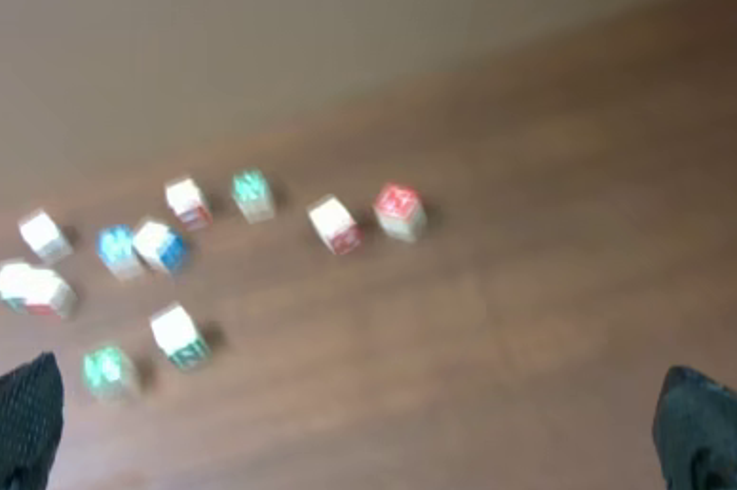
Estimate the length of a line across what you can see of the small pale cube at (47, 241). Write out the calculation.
True size ≈ 5.4 cm
Edge pixels: (28, 217), (60, 257)
Size in pixels = √((60 - 28)² + (257 - 217)²) = 51 px
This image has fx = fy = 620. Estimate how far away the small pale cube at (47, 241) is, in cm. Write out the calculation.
Depth = focal length × true size / size in pixels = 620 × 5.4 / 51 = 65.6 cm
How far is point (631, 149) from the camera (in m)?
0.570
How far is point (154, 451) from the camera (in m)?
0.472
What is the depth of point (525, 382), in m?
0.439
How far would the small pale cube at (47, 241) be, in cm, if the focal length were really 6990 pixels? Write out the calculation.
Depth = focal length × true size / size in pixels = 6990 × 5.4 / 51 = 740.1 cm
